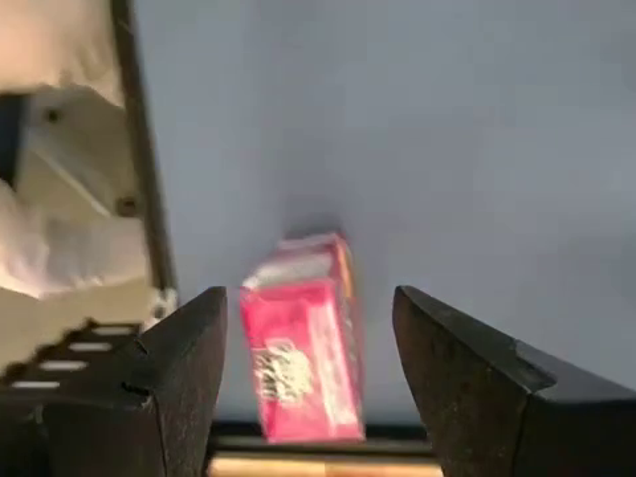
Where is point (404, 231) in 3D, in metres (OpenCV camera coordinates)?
(0.055, -0.005, 0.283)

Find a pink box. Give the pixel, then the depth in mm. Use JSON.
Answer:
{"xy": [302, 358], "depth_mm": 174}

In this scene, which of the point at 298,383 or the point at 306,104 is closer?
the point at 298,383

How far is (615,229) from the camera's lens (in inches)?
10.55

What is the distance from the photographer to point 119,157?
1108 mm

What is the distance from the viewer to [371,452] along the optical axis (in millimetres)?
302

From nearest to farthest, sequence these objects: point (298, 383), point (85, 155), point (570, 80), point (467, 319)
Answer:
point (467, 319), point (298, 383), point (570, 80), point (85, 155)

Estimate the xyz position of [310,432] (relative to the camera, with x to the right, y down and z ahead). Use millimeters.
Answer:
(-3, 81, 181)

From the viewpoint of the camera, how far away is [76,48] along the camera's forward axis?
1.877 feet

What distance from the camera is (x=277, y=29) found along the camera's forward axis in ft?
0.877

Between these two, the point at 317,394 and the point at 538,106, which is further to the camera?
the point at 538,106

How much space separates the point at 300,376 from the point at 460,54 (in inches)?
8.07

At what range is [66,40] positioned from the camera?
55.5cm

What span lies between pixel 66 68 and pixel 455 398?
696mm

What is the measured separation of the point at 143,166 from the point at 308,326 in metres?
0.190

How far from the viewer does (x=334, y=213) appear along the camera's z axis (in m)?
0.286

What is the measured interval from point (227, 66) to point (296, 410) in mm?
213

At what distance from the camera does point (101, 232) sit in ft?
2.474
